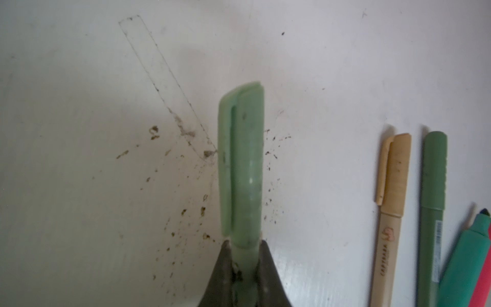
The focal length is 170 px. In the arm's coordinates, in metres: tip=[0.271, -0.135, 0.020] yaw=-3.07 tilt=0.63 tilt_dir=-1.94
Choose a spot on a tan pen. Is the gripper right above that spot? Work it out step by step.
Tan pen: pixel (396, 147)
Where the gripper would land: (241, 243)
Error right in the image ≈ 0.115 m
Error up in the image ≈ 0.055 m
Image right, in the arm's axes = (cos(yaw), sin(yaw)) = (cos(-3.07), sin(-3.07)) = (-0.997, -0.072)
Image up, in the arm's axes = (-sin(yaw), cos(yaw)) = (0.072, -0.997)
Move = error right × image right + error up × image up = 0.115 × (-0.997, -0.072) + 0.055 × (0.072, -0.997) = (-0.111, -0.063) m
New position = tip + move = (0.271, -0.135) + (-0.111, -0.063) = (0.160, -0.198) m
Length of the move = √((-0.111)² + (-0.063)²) = 0.128 m
Lined up (within 0.02 m)? 0.128 ≥ 0.02, so no
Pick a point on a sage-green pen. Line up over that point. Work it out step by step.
Sage-green pen: pixel (433, 175)
Where the gripper would land: (241, 243)
Error right in the image ≈ 0.154 m
Error up in the image ≈ 0.036 m
Image right, in the arm's axes = (cos(yaw), sin(yaw)) = (cos(-3.07), sin(-3.07)) = (-0.997, -0.072)
Image up, in the arm's axes = (-sin(yaw), cos(yaw)) = (0.072, -0.997)
Move = error right × image right + error up × image up = 0.154 × (-0.997, -0.072) + 0.036 × (0.072, -0.997) = (-0.151, -0.047) m
New position = tip + move = (0.271, -0.135) + (-0.151, -0.047) = (0.120, -0.182) m
Length of the move = √((-0.151)² + (-0.047)²) = 0.158 m
Lined up before the move (within 0.02 m)? 0.158 ≥ 0.02, so no
